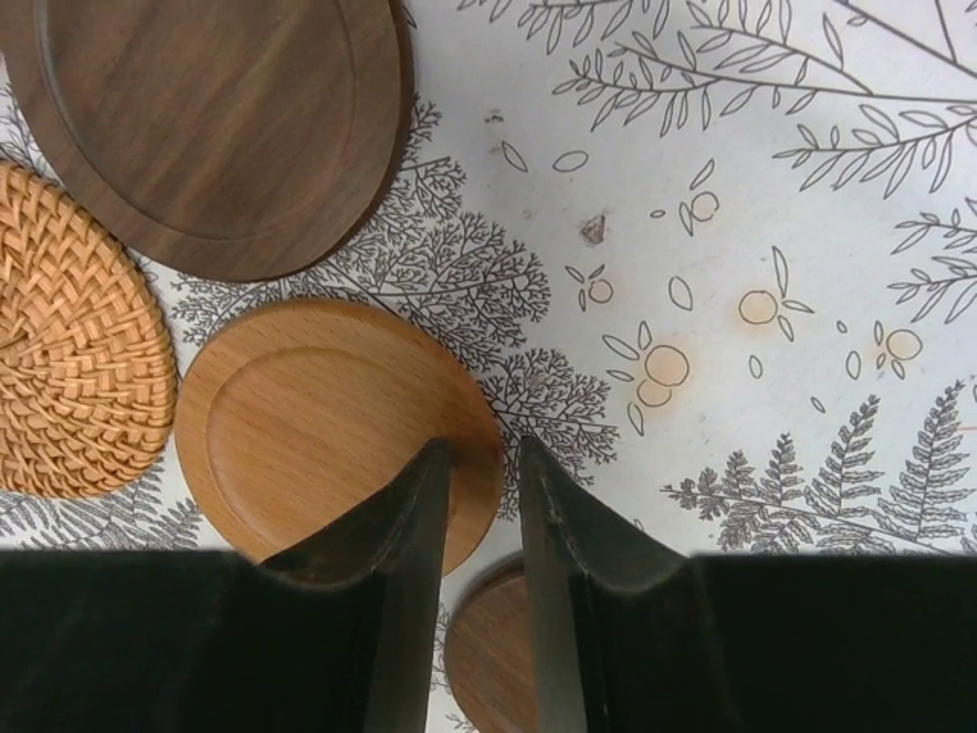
Q: Does the woven coaster located at (x=86, y=350) appear on the right-hand side relative to the gripper? (yes/no)
A: No.
